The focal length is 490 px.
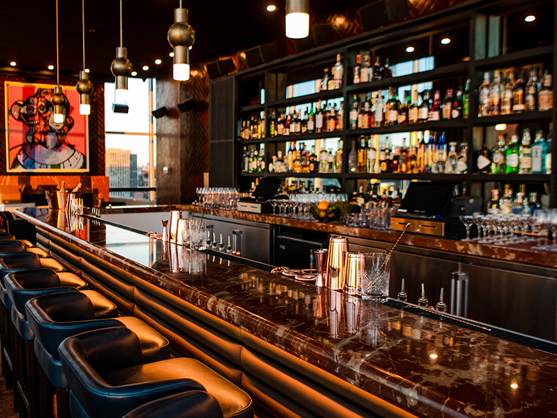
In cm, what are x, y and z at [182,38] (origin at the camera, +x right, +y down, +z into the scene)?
(-55, -98, 283)

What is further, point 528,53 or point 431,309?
point 528,53

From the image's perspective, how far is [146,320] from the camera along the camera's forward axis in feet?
9.31

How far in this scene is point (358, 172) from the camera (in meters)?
5.32

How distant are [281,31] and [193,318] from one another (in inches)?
229

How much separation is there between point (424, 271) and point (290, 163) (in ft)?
9.38

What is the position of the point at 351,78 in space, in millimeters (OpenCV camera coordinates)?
(800, -1429, 5446)

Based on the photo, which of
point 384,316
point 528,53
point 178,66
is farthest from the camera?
point 528,53

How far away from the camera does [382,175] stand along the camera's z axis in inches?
198

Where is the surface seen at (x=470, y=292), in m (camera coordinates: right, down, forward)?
(1.33, 0.58, 3.49)

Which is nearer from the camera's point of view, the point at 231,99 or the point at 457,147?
the point at 457,147

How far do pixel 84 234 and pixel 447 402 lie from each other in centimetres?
344

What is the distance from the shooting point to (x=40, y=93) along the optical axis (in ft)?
37.0

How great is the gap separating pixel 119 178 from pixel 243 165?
6.36 metres

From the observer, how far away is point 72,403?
61.8 inches

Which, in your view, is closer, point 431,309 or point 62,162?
point 431,309

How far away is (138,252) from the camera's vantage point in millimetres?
3002

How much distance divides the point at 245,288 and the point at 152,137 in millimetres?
11527

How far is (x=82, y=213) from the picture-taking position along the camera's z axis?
19.5ft

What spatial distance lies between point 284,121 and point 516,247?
3705mm

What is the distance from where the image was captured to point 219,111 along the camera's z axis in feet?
24.6

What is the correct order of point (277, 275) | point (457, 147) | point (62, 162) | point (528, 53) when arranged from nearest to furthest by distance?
point (277, 275)
point (528, 53)
point (457, 147)
point (62, 162)

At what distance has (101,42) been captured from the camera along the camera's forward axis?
829 centimetres
